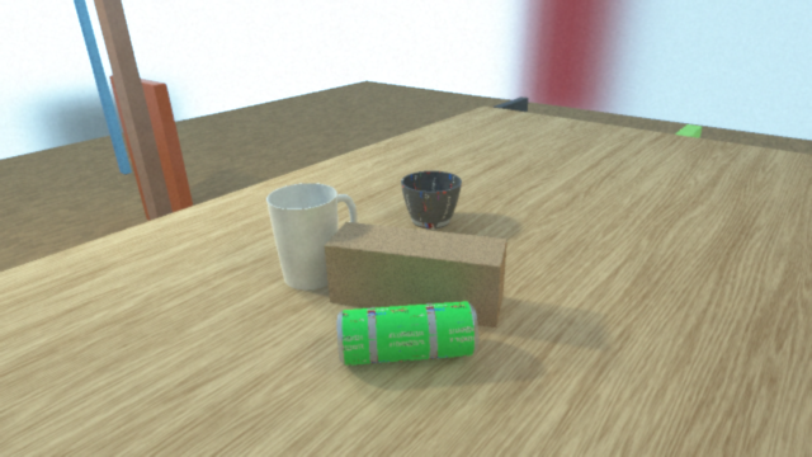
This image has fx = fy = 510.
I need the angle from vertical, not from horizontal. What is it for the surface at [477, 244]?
90°
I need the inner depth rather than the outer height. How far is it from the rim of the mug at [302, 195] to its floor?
0.109m
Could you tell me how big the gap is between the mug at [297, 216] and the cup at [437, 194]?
0.103m
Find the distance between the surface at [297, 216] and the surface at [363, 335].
0.174m
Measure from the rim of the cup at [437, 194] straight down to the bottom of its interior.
0.063m
